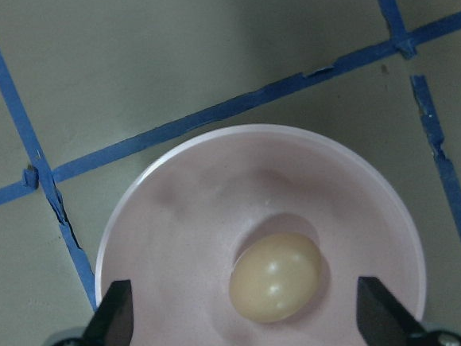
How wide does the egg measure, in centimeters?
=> 4.9 cm
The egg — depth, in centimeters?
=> 19.6 cm
